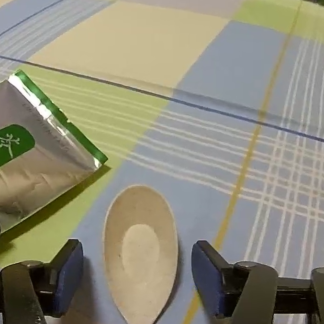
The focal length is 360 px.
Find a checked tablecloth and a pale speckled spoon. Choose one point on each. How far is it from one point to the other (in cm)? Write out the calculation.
Checked tablecloth: at (232, 61), depth ≈ 30.5 cm
Pale speckled spoon: at (139, 247), depth ≈ 14.6 cm
Difference in the image plane ≈ 15.1 cm
Depth difference = 30.5 − 14.6 = 15.9 cm
Total distance = √(difference in the image plane² + depth difference²) = √(15.1² + 15.9²) = 21.9 cm
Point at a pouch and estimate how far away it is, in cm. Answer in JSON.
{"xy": [7, 157], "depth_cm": 17.6}
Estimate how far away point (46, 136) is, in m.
0.20
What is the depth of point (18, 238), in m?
0.18
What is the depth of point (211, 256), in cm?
11.9
